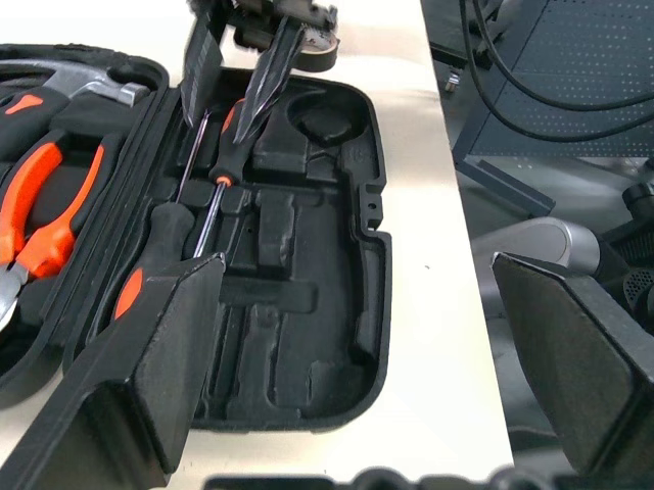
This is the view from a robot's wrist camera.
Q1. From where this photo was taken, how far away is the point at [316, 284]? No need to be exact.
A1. 224 mm

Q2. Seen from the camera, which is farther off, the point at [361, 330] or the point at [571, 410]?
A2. the point at [361, 330]

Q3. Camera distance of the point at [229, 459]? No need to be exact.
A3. 170 mm

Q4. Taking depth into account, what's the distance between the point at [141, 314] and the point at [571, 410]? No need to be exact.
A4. 78 mm

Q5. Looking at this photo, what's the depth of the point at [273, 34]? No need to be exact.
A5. 257 mm

